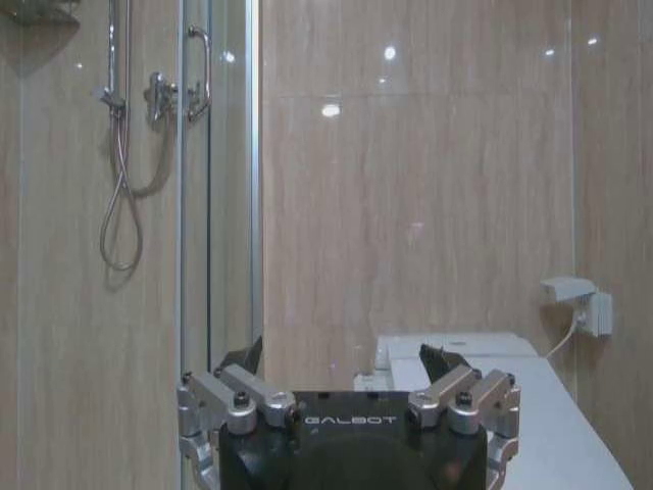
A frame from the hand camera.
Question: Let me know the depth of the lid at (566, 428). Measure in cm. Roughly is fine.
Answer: It's about 62 cm away.

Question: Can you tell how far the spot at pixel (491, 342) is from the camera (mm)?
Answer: Roughly 880 mm.

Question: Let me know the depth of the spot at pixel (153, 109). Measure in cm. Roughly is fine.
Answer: Roughly 102 cm.

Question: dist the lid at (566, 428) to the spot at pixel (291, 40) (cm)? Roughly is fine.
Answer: 108 cm

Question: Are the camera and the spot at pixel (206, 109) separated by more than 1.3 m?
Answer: nope

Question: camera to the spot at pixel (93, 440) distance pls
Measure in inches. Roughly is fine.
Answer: I'd estimate 40 in.

